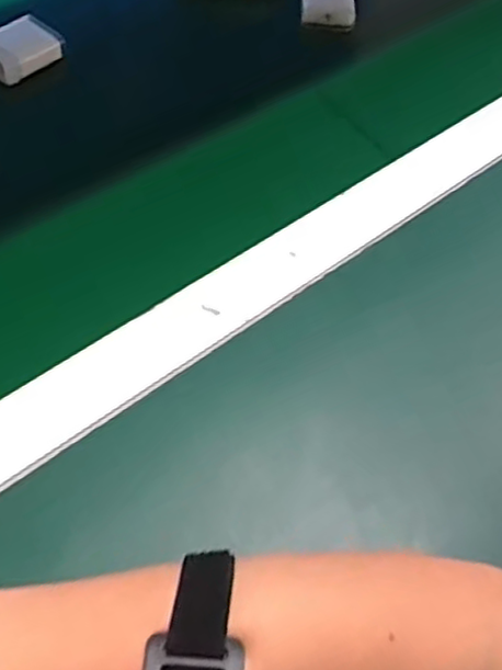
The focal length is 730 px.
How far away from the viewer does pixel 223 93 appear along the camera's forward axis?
155.5 centimetres

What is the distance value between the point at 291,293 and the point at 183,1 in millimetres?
1194

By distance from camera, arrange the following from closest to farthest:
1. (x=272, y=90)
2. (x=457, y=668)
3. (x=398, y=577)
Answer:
1. (x=457, y=668)
2. (x=398, y=577)
3. (x=272, y=90)

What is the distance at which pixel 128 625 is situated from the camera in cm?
27.4

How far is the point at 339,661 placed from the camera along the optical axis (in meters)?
0.270

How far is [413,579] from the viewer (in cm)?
28.8

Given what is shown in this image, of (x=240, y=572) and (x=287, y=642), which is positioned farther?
(x=240, y=572)

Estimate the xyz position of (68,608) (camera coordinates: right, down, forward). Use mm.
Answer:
(-69, 103, 280)

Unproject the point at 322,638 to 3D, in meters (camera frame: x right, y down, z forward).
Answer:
(0.026, 0.110, 0.272)

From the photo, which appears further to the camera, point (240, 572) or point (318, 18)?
point (318, 18)

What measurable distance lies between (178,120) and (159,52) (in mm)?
155

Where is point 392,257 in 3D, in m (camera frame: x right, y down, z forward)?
(0.134, -0.074, 0.695)

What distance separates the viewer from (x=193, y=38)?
4.844 feet

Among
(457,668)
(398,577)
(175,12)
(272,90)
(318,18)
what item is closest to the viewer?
(457,668)

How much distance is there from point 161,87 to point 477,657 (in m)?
1.463

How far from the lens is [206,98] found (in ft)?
5.098

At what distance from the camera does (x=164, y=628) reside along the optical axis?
27.3 cm

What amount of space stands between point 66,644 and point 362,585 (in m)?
0.112

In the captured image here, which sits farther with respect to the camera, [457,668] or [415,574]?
[415,574]

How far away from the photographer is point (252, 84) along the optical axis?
1553mm

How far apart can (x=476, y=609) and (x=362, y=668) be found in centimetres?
4.7

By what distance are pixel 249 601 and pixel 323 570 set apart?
0.034m

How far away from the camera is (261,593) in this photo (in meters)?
0.286
